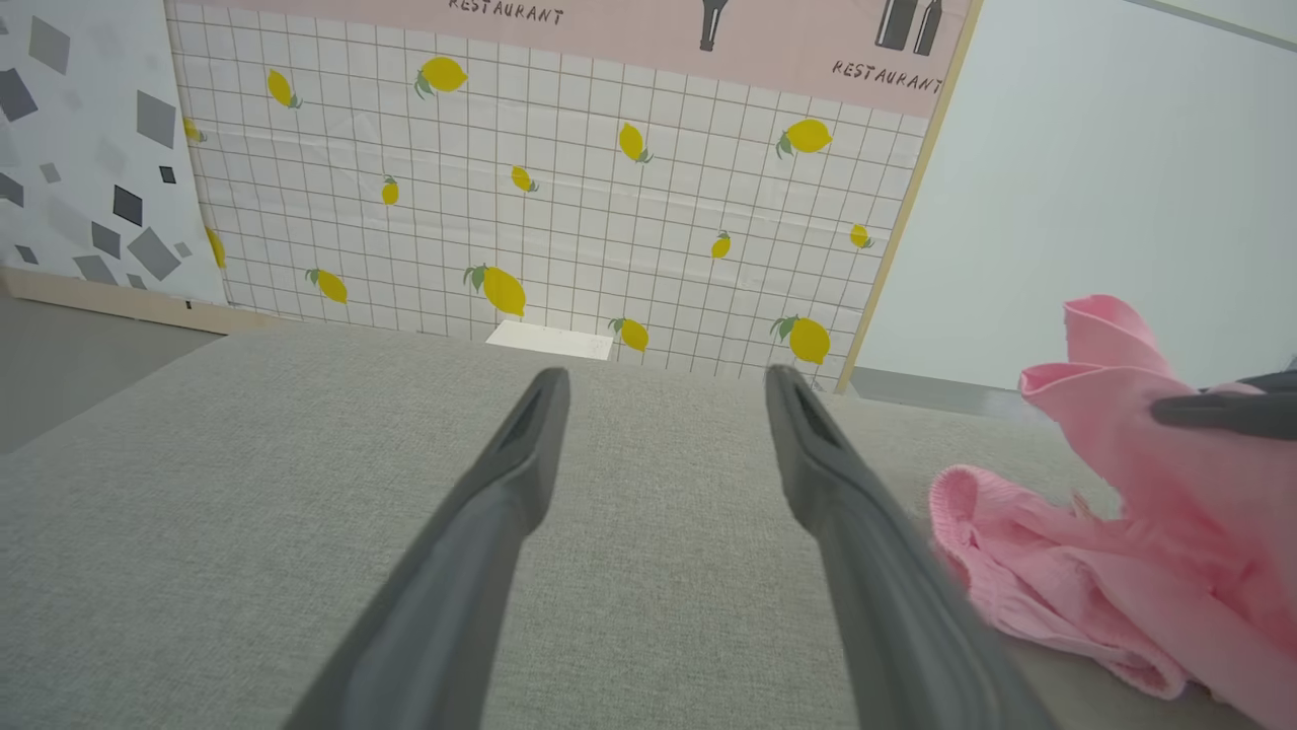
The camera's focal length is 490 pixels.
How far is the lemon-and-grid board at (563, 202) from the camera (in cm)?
87.0
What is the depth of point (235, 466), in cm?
27.0
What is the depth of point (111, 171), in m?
0.87
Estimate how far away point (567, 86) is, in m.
0.77
